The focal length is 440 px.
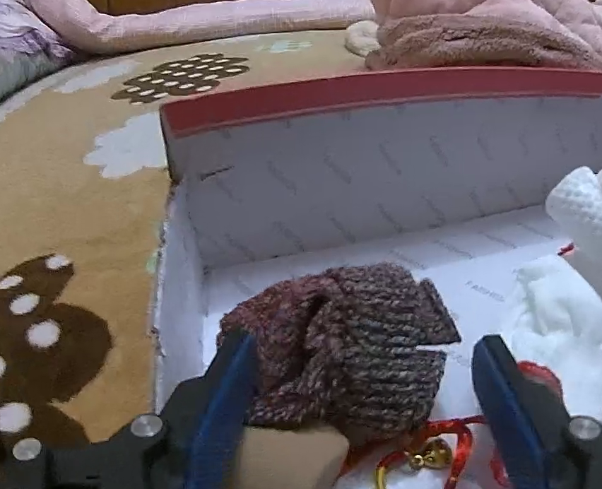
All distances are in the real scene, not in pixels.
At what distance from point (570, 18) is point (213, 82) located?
50.8 centimetres

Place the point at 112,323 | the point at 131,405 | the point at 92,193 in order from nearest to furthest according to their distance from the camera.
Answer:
the point at 131,405, the point at 112,323, the point at 92,193

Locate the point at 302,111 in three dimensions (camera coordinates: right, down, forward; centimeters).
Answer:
(0.0, -5.8, 18.2)

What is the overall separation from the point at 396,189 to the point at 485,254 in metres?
0.06

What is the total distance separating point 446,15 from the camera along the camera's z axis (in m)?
0.39

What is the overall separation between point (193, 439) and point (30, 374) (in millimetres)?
151

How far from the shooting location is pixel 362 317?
12.4 cm

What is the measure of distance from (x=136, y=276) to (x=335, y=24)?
866 millimetres

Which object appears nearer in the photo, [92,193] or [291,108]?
[291,108]

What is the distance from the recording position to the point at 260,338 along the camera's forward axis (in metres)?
0.13

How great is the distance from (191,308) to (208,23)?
91.7 centimetres

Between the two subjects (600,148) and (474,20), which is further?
(474,20)

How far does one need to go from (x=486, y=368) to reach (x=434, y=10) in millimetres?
428

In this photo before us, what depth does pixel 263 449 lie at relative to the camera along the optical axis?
0.338ft

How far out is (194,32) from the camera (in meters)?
0.90

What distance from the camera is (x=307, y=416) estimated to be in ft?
0.36

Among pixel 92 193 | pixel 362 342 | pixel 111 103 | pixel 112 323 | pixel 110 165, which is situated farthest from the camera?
pixel 111 103

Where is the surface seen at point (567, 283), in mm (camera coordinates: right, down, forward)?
(93, 15, 131)

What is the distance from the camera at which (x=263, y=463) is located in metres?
0.10

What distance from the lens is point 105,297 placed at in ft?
0.72

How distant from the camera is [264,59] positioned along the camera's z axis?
65.1cm

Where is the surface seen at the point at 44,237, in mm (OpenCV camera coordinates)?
(-194, -3, 284)
